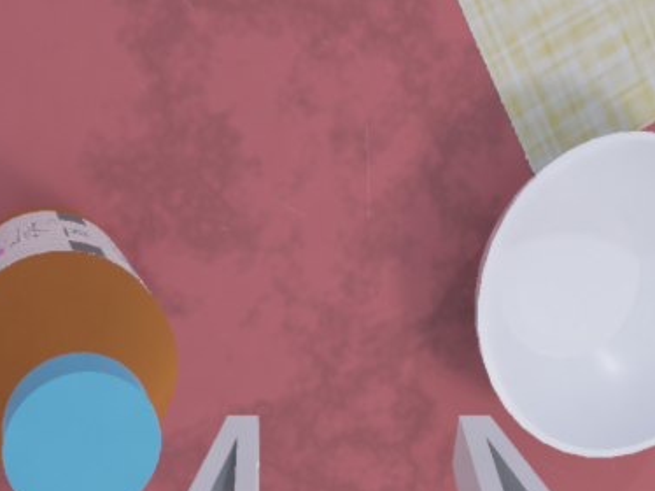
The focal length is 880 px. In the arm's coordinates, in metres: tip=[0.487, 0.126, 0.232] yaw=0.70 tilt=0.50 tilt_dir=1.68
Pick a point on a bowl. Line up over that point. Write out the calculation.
Bowl: pixel (617, 293)
Going straight down, the gripper lands at: (119, 207)
Error right in the picture ≈ 0.214 m
Error up in the picture ≈ -0.046 m
Picture right, in the arm's axes = (cos(yaw), sin(yaw)) = (cos(0.70), sin(0.70)) = (0.765, 0.644)
Picture up, in the arm's axes = (-sin(yaw), cos(yaw)) = (-0.644, 0.765)
Move = error right * picture right + error up * picture up = 0.214 * (0.765, 0.644) + (-0.046) * (-0.644, 0.765) = (0.193, 0.103) m
New position = tip + move = (0.487, 0.126) + (0.193, 0.103) = (0.680, 0.229) m
Length of the move = sqrt(0.193^2 + 0.103^2) = 0.219 m
Lined up before moving (within 0.02 m)? 0.219 >= 0.02, so no
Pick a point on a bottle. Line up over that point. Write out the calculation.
Bottle: pixel (63, 346)
Going straight down, the gripper lands at: (119, 207)
Error right in the picture ≈ -0.030 m
Error up in the picture ≈ -0.012 m
Picture right, in the arm's axes = (cos(yaw), sin(yaw)) = (cos(0.70), sin(0.70)) = (0.765, 0.644)
Picture up, in the arm's axes = (-sin(yaw), cos(yaw)) = (-0.644, 0.765)
Move = error right * picture right + error up * picture up = -0.030 * (0.765, 0.644) + (-0.012) * (-0.644, 0.765) = (-0.015, -0.029) m
New position = tip + move = (0.487, 0.126) + (-0.015, -0.029) = (0.472, 0.097) m
Length of the move = sqrt((-0.015)^2 + (-0.029)^2) = 0.033 m
Lined up before moving (within 0.02 m)? 0.033 >= 0.02, so no
